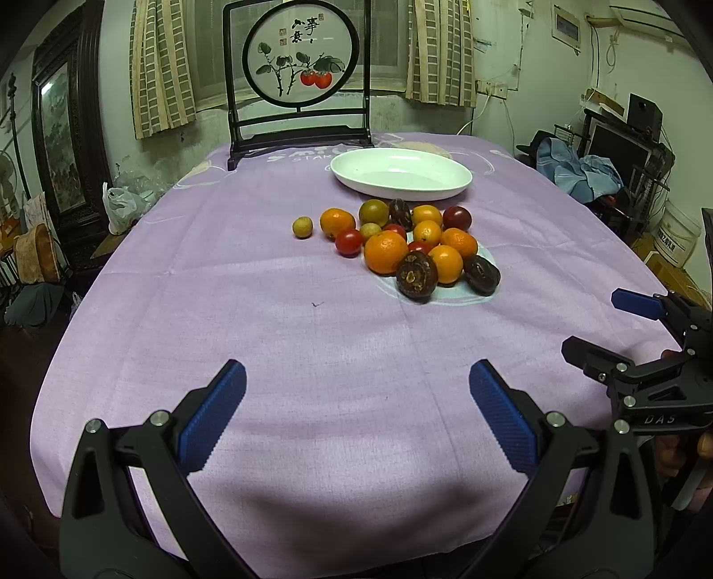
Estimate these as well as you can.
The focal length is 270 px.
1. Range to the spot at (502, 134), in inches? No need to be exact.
48
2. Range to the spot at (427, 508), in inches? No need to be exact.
5
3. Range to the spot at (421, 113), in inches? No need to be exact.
45
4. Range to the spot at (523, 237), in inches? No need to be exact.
14
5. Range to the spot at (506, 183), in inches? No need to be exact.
19
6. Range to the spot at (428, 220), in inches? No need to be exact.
13
